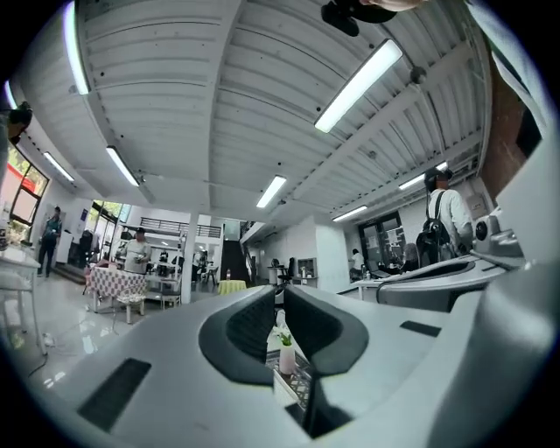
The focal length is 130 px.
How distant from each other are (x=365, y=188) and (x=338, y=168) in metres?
1.259

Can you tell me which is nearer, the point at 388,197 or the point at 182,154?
the point at 182,154

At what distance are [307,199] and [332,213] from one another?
55.07 inches

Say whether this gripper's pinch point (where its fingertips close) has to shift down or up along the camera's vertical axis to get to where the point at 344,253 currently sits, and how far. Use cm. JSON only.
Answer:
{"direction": "down", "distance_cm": 107.4}

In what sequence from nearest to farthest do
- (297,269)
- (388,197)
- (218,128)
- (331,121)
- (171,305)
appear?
(331,121)
(218,128)
(171,305)
(388,197)
(297,269)

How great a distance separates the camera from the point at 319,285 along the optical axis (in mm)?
3616

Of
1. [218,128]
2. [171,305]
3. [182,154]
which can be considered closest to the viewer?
[218,128]

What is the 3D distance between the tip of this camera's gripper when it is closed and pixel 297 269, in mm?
4796

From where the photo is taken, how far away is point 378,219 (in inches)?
171.10

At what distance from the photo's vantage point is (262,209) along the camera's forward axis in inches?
168.74

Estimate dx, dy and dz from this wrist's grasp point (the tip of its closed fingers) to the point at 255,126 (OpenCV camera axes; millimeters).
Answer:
(-331, -1405, 1496)

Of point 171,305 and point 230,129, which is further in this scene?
point 171,305

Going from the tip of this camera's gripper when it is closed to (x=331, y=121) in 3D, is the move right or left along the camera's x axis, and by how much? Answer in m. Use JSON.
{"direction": "right", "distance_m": 0.564}

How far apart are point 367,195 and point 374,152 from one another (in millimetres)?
1730

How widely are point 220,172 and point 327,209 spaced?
3278 millimetres

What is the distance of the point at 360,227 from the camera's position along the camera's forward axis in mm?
4889

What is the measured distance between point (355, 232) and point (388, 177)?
2881mm

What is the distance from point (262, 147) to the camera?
1.970 meters

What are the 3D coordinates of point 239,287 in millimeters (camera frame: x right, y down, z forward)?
(-918, 1524, 2809)

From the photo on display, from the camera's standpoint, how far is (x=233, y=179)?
2749 mm

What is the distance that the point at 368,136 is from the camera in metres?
1.519

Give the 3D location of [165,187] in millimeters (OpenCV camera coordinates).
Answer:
(-2874, -875, 2689)

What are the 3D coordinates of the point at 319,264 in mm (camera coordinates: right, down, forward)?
(1249, 1305, 3813)

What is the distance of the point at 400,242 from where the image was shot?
3.594 metres

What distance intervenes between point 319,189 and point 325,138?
151.9 centimetres

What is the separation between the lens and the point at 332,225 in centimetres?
449.5

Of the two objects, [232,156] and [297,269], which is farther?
[297,269]
